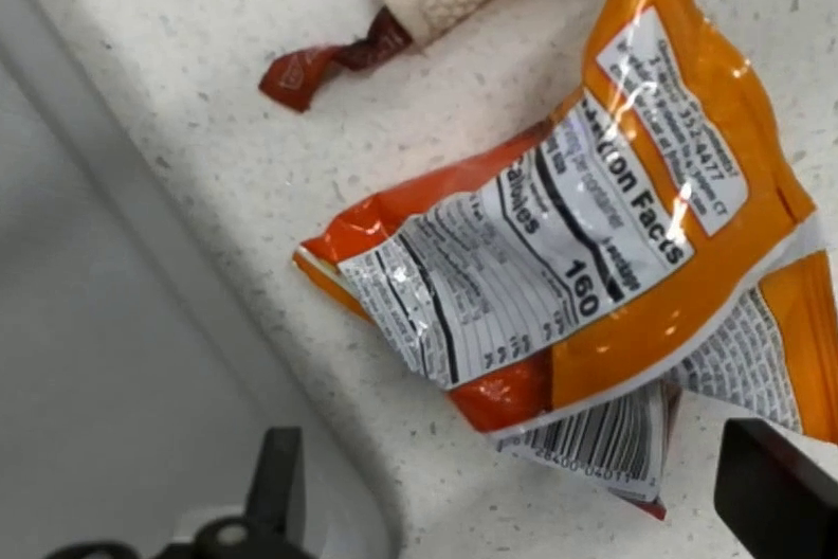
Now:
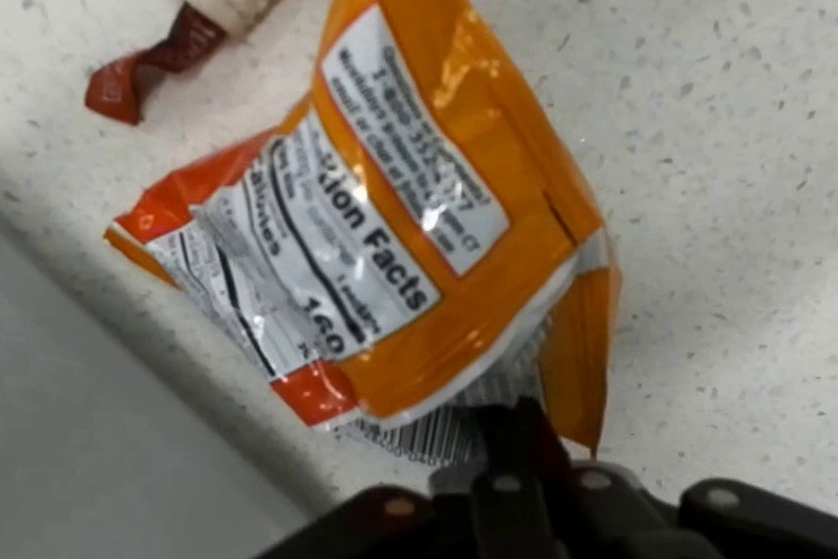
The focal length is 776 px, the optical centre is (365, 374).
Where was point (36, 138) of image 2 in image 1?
[201, 109]
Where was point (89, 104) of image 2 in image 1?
[262, 86]
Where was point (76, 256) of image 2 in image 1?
[211, 227]
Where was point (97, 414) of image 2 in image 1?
[192, 382]
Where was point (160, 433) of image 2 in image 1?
[248, 407]
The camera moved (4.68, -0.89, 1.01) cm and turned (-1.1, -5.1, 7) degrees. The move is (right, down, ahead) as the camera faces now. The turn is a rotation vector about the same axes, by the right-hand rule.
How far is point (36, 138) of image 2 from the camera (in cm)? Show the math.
Same point in image 1: (201, 109)
Lens distortion: small
With the camera's turn undone = (201, 109) rotated by (1.1, 5.1, -7) degrees = (240, 114)
Parallax in x = 240 − 36 = 204 px
Pixels from centre = 240 − 365 = -125 px
Depth = (focal length × move right − pixels from centre × move ahead) ÷ parallax = (776 × 4.68 − (-125) × 1.01) ÷ 204 = (3631.68 − (-126.25)) ÷ 204 = 3757.93 ÷ 204 = 18.4 cm
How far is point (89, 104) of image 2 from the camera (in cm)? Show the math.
Same point in image 1: (262, 86)
Lens distortion: small
With the camera's turn undone = (262, 86) rotated by (1.1, 5.1, -7) degrees = (296, 82)
Parallax in x = 296 − 89 = 207 px
Pixels from centre = 296 − 365 = -69 px
Depth = (focal length × move right − pixels from centre × move ahead) ÷ parallax = (776 × 4.68 − (-69) × 1.01) ÷ 207 = (3631.68 − (-69.69)) ÷ 207 = 3701.37 ÷ 207 = 17.9 cm
